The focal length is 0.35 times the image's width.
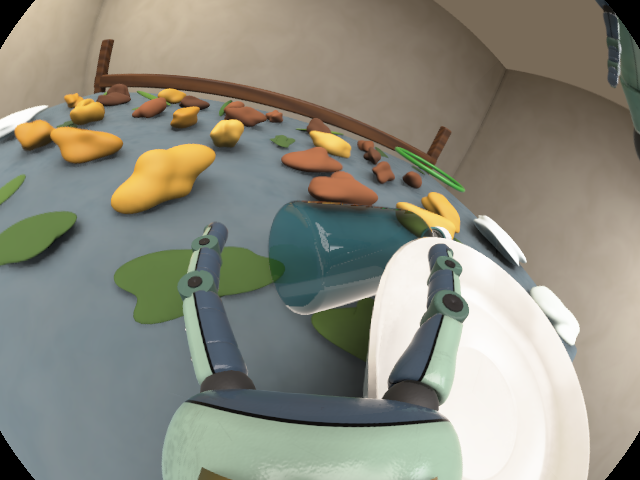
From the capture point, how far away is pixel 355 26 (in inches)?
57.21

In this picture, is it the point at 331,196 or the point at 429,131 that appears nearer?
the point at 331,196

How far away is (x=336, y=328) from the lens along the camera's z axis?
0.419 ft

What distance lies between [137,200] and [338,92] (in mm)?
2311

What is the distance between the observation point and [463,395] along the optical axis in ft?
0.345

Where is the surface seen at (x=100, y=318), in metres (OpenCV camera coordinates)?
(-0.117, 0.042, 0.074)

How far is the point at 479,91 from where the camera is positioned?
190.3cm

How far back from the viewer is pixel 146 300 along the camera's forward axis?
0.310 feet

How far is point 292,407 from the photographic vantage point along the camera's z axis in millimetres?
27

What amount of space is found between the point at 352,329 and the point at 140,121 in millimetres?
504

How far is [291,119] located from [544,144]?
8.535ft

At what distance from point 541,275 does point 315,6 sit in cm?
329.7

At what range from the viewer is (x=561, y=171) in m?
1.189

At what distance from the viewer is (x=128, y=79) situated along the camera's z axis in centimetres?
50.3

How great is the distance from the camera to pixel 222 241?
84mm

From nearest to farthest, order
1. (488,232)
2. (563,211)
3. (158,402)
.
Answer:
(158,402) → (488,232) → (563,211)

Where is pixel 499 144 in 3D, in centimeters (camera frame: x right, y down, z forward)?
(218.5, -116.3, 194.4)

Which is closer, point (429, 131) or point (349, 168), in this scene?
point (349, 168)

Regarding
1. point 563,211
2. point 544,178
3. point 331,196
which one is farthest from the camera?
point 544,178

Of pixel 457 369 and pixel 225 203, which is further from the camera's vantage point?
pixel 225 203

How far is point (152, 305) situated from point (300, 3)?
2514mm

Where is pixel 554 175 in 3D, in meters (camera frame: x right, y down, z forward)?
(2.313, -0.636, 1.274)

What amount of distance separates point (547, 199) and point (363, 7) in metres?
2.595
